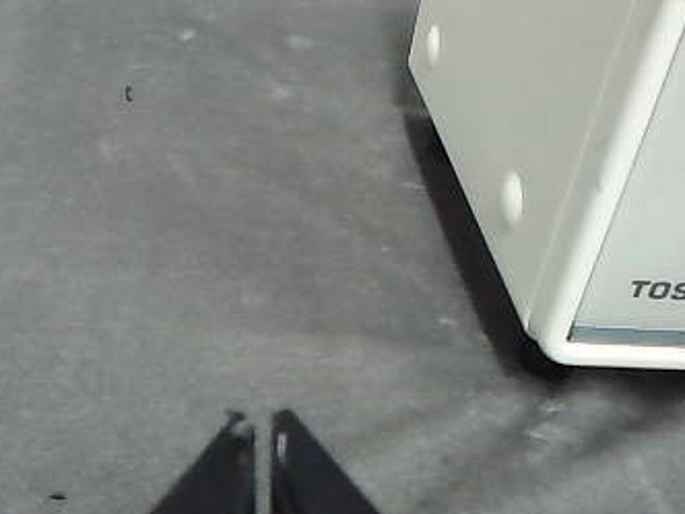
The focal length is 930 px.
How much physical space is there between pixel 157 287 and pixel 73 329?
37 mm

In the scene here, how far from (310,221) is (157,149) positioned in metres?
0.085

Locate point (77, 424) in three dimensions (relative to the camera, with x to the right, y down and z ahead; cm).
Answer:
(-7.9, 5.0, 27.8)

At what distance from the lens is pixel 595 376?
332mm

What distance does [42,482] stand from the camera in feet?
0.849

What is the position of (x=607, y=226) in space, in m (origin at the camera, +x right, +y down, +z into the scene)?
(0.072, -0.009, 0.264)

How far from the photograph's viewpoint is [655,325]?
295mm

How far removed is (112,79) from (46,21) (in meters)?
0.082

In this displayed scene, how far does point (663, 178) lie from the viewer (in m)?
0.256

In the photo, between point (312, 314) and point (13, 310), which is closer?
point (13, 310)

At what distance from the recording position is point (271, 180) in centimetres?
41.1

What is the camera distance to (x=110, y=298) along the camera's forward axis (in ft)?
1.077

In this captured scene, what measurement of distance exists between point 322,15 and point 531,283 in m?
0.336

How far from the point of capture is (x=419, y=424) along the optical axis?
0.301m

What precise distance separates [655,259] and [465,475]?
0.274ft

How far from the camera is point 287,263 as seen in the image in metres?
0.362

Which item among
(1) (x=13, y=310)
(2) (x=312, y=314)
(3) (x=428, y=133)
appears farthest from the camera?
(3) (x=428, y=133)

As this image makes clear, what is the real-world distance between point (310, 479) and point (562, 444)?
0.713 feet

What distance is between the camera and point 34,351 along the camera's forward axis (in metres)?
0.300

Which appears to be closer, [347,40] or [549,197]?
[549,197]

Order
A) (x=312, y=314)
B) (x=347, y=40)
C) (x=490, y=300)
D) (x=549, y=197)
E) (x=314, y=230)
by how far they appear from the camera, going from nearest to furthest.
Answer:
1. (x=549, y=197)
2. (x=312, y=314)
3. (x=490, y=300)
4. (x=314, y=230)
5. (x=347, y=40)

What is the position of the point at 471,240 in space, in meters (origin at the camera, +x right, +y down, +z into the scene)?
(0.053, -0.007, 0.393)

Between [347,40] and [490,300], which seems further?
[347,40]
